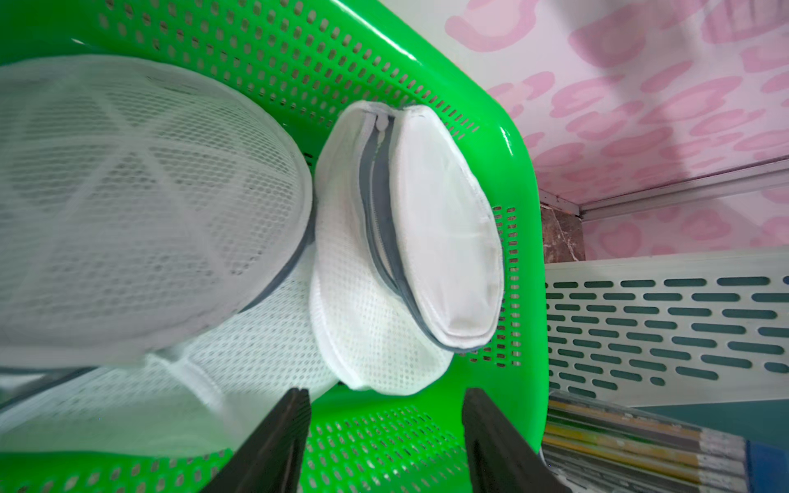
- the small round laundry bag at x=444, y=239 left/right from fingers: 0.039 m right
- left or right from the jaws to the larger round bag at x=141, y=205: Left
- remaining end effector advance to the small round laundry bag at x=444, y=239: 0.103 m
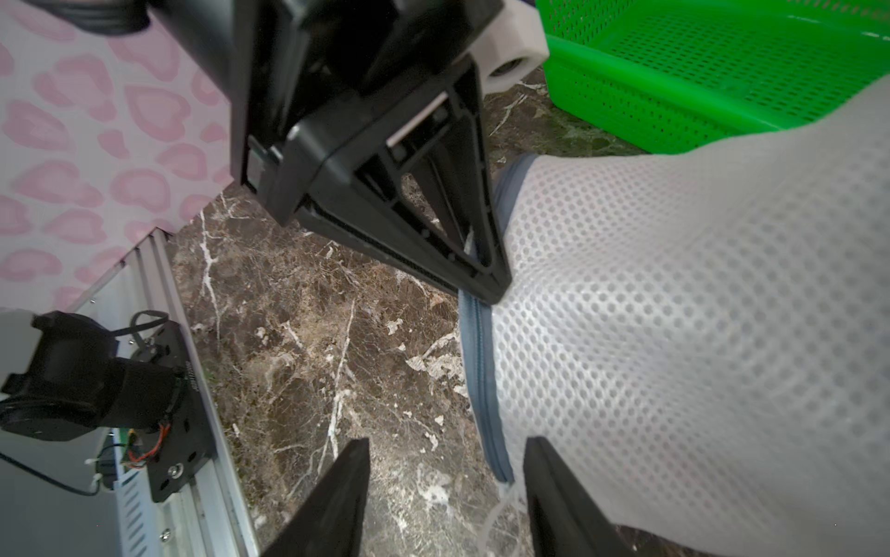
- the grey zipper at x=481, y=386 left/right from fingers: 0.016 m right
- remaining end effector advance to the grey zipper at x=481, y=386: 0.033 m
